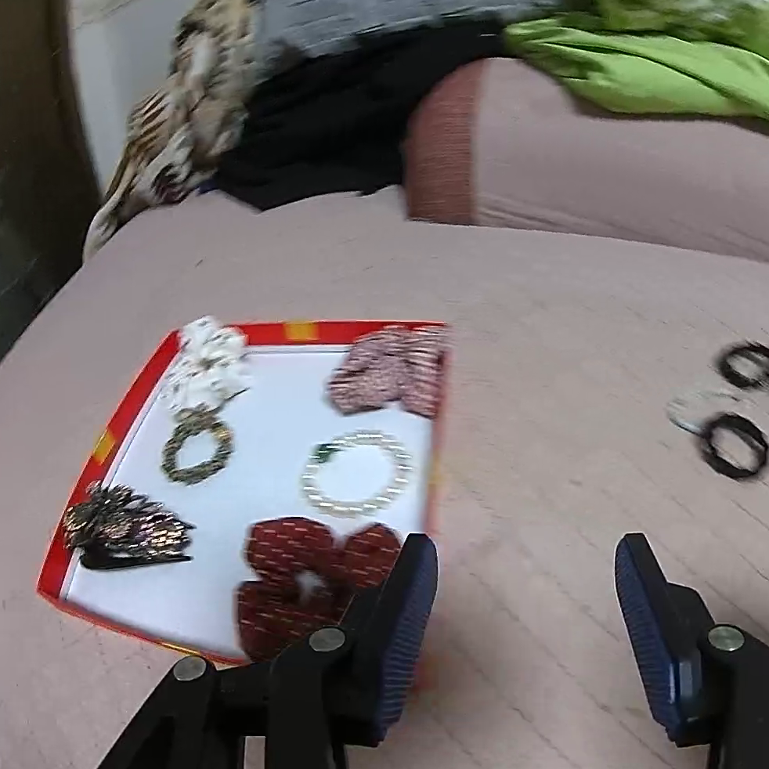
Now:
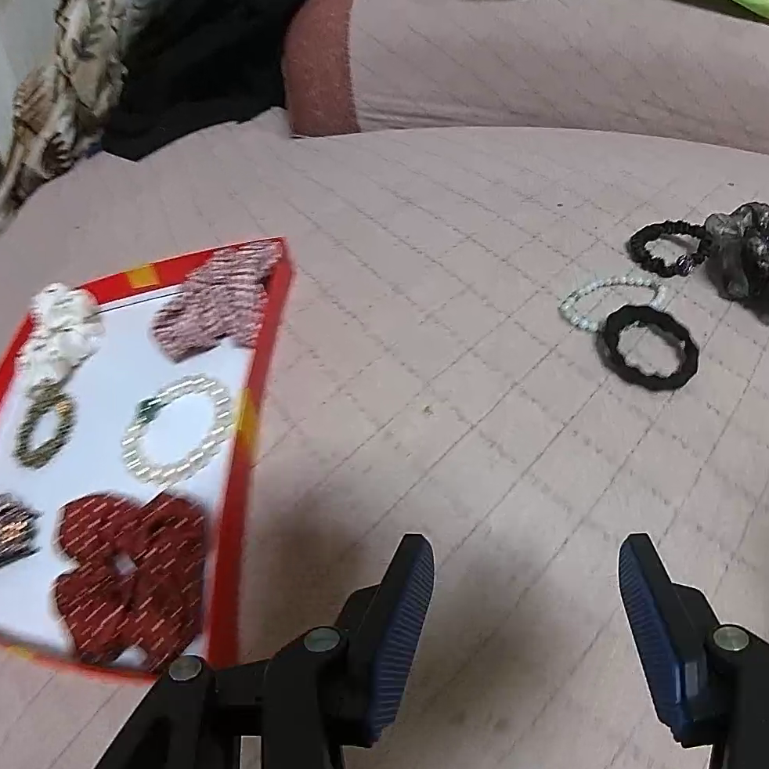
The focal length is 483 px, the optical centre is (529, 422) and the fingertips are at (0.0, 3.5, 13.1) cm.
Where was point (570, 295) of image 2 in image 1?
[674, 400]
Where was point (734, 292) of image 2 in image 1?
out of view
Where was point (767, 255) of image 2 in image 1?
out of view
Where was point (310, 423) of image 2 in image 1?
[479, 484]
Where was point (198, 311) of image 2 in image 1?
[374, 375]
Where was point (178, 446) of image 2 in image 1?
[358, 488]
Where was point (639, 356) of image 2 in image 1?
[726, 452]
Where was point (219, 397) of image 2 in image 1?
[399, 452]
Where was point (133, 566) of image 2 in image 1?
[321, 584]
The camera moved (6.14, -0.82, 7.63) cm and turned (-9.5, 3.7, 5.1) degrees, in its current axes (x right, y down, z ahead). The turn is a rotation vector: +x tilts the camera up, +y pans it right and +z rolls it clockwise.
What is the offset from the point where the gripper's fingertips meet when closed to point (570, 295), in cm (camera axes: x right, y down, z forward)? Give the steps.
Same point in image 1: (674, 400)
Lens distortion: too large to triangulate
Depth ≈ 28.6 cm
Right of the camera ≈ 2.5 cm
Down from the camera ≈ -7.7 cm
Offset = (right, down, depth) - fingertips = (2.5, -7.7, 28.6) - (0.0, 3.5, 13.1) = (2.5, -11.2, 15.5) cm
Between the fingers? no
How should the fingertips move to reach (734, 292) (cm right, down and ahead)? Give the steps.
Same point in image 1: out of view, so can't triangulate
Depth ≈ 29.4 cm
Right of the camera ≈ 13.8 cm
Down from the camera ≈ -8.7 cm
Offset = (right, down, depth) - fingertips = (13.8, -8.7, 29.4) - (0.0, 3.5, 13.1) = (13.8, -12.2, 16.3) cm
Between the fingers? no
